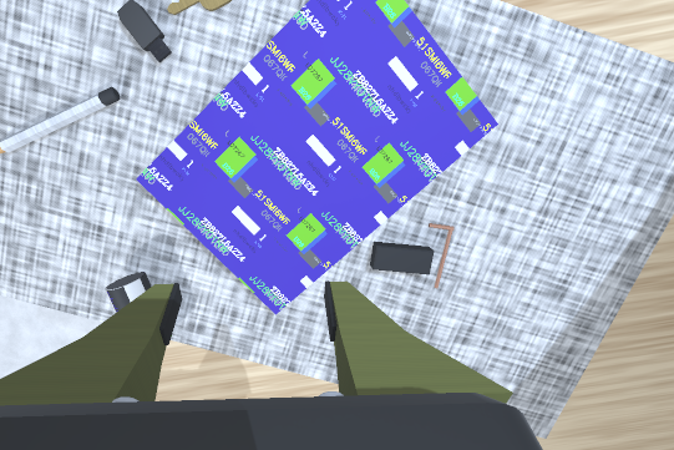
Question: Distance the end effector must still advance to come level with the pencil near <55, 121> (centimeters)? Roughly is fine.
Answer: Something like 20 centimeters.

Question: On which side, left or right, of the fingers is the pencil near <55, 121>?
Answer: Easy: left.

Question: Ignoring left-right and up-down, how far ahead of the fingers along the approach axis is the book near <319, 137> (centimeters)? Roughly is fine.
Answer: Looks like 18 centimeters.

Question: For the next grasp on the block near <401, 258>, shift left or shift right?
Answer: right

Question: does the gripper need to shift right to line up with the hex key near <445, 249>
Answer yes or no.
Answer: yes

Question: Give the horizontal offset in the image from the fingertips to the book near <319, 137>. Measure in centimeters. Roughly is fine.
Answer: Best guess: 4 centimeters to the right.

